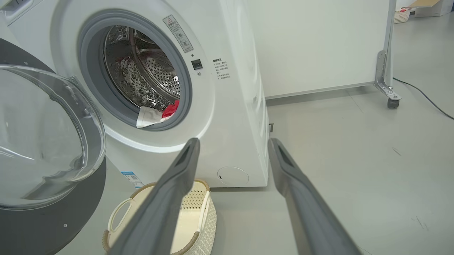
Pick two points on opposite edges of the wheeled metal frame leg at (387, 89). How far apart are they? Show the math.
Actual span: about 24.8 cm
Opposite edges: (377, 59), (393, 108)
Span in the image = sqrt((393 - 377)^2 + (108 - 59)^2) = 52 px
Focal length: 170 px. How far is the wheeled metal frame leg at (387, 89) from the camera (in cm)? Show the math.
Distance = focal length * actual span / span in the image = 170 * 24.8 / 52 = 81.1 cm
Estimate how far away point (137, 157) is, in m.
0.644
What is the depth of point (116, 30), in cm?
47.0
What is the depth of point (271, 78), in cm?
95.2
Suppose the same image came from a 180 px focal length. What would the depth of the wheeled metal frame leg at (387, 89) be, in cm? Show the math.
Distance = focal length * actual span / span in the image = 180 * 24.8 / 52 = 85.8 cm
